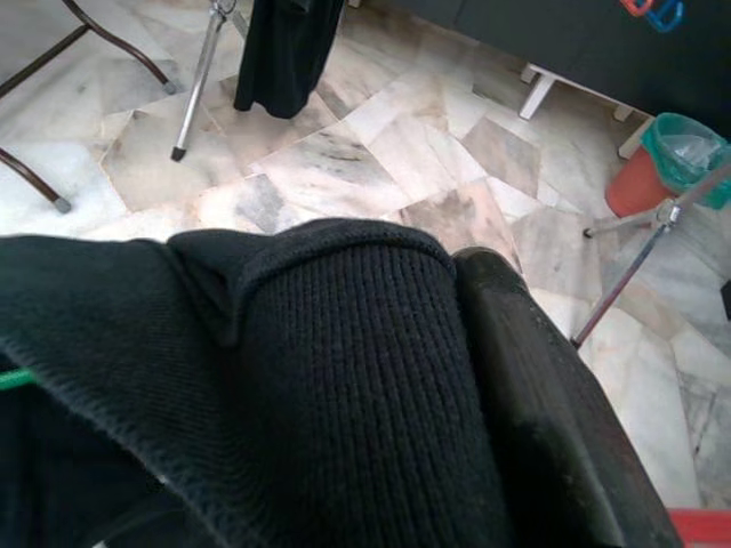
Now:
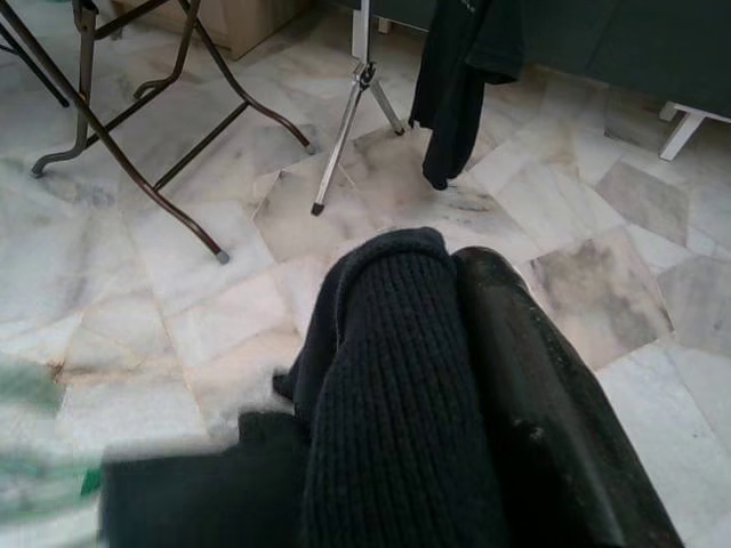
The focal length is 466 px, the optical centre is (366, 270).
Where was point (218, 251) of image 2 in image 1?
[56, 198]
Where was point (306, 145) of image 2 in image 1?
[165, 83]
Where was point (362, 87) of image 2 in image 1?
[222, 18]
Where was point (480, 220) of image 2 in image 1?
[352, 170]
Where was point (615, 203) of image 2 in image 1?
[478, 157]
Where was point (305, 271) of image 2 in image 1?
[164, 221]
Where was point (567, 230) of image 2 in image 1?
[434, 181]
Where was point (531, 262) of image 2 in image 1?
[400, 211]
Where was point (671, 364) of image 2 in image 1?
hidden
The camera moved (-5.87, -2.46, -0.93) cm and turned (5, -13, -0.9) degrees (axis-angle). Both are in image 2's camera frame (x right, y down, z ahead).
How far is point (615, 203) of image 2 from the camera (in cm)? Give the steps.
Match in image 1: (478, 157)
Lens distortion: small
Corrected for the turn = (478, 157) rotated by (-5, 13, 0.9) degrees = (597, 194)
Shift in x = 597 - 615 = -18 px
Pixels from centre = 597 - 366 = 231 px
Depth = (focal length * move right - pixels from centre * move ahead) / shift = (466 * (-5.87) - 231 * (-0.93)) / (-18) = (-2735.42 - (-214.83)) / (-18) = -2520.59 / (-18) = 140.0 cm
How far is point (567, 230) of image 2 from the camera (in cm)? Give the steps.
Match in image 1: (434, 181)
Lens distortion: small
Corrected for the turn = (434, 181) rotated by (-5, 13, 0.9) degrees = (547, 221)
Shift in x = 547 - 567 = -20 px
Pixels from centre = 547 - 366 = 181 px
Depth = (focal length * move right - pixels from centre * move ahead) / shift = (466 * (-5.87) - 181 * (-0.93)) / (-20) = (-2735.42 - (-168.33)) / (-20) = -2567.09 / (-20) = 128.4 cm
